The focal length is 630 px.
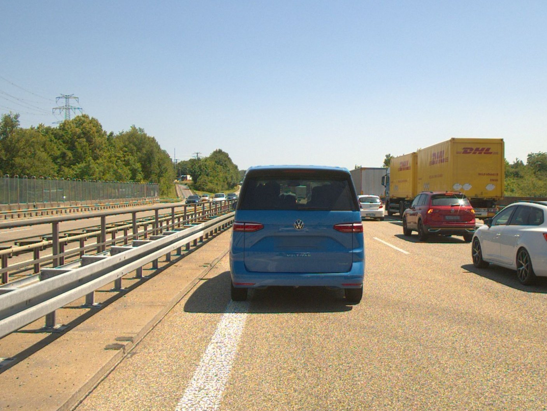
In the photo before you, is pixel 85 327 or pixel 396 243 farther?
pixel 396 243

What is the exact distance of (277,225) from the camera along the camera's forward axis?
27.4ft

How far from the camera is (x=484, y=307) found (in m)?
8.51

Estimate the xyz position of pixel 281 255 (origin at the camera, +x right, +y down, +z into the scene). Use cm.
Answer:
(11, 63, 837)

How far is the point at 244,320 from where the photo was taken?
763 cm

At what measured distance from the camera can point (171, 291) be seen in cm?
928

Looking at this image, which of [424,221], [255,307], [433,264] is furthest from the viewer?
[424,221]

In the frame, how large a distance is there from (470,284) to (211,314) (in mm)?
4845

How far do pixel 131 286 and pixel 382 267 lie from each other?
5.78 m

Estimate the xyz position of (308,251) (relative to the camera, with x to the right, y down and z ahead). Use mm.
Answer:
(462, 577, 8357)

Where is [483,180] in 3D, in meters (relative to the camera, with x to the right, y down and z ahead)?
(9.89, -1.10, 29.10)

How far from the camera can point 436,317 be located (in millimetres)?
7771

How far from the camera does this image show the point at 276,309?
840cm

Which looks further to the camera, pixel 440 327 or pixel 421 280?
pixel 421 280

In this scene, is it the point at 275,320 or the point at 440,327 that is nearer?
the point at 440,327

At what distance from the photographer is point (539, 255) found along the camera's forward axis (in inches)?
411

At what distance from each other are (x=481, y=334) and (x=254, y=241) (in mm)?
3116

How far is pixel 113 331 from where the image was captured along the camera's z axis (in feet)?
21.9

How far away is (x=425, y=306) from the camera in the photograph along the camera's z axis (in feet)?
28.0

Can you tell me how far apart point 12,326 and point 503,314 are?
5.77m

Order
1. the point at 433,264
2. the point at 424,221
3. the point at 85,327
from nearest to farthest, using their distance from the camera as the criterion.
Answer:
the point at 85,327 → the point at 433,264 → the point at 424,221

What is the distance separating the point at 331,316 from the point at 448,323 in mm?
1423

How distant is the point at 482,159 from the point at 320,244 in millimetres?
22891
